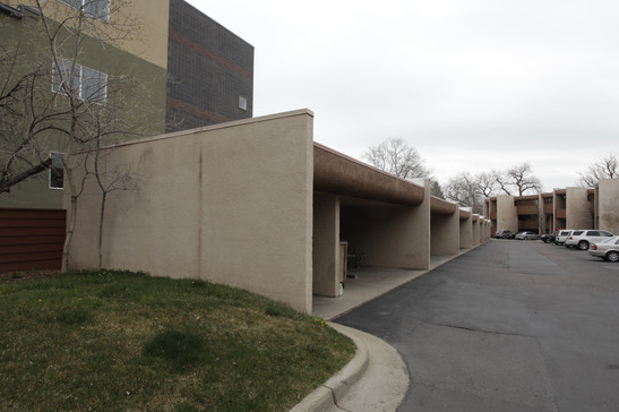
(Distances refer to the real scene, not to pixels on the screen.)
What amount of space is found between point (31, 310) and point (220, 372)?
280 centimetres

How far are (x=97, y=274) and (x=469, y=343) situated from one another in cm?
779

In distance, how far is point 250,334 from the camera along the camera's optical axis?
4.68 meters

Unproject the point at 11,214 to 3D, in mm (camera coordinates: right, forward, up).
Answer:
(-7731, 9726, -236)

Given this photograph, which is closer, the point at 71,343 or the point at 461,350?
the point at 71,343

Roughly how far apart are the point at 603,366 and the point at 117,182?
10630 millimetres

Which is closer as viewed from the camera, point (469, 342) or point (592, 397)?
point (592, 397)

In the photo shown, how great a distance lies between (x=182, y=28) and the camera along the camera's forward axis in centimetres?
2028

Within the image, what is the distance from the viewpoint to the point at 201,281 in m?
7.44

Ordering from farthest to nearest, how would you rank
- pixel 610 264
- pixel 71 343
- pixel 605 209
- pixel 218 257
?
pixel 605 209
pixel 610 264
pixel 218 257
pixel 71 343

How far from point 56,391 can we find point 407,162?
61.5 meters

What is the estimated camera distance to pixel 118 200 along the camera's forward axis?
32.1 ft

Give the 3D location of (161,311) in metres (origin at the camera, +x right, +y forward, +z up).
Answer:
(-2.03, 5.04, -1.46)

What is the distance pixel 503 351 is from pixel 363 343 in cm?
206

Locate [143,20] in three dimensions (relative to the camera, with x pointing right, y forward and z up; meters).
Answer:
(-6.92, 15.78, 7.67)

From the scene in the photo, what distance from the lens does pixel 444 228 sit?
24.7 m

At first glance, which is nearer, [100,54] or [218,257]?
[218,257]

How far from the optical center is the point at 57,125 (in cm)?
1115

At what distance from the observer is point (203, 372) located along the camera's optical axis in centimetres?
354

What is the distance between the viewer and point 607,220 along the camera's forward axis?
131 feet

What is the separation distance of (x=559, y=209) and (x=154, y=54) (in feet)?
206

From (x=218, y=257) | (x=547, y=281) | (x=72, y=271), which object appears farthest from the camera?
(x=547, y=281)

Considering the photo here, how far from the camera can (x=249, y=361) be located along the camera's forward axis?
3.94 meters
